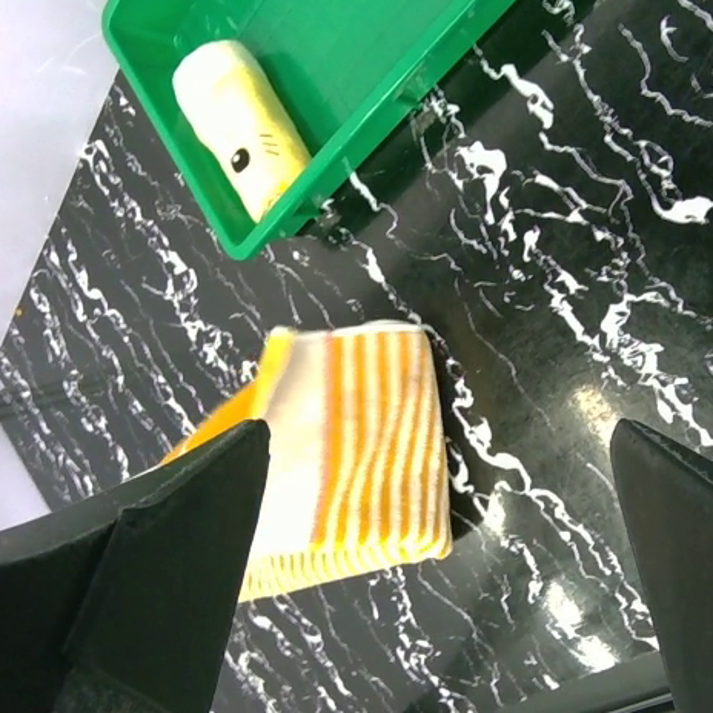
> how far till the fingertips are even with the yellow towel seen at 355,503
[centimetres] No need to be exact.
~11 centimeters.
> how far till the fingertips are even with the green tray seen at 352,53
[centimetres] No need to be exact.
~38 centimeters.
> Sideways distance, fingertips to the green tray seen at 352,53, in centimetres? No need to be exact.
Left: 7 centimeters.
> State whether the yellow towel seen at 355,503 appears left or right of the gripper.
Left.
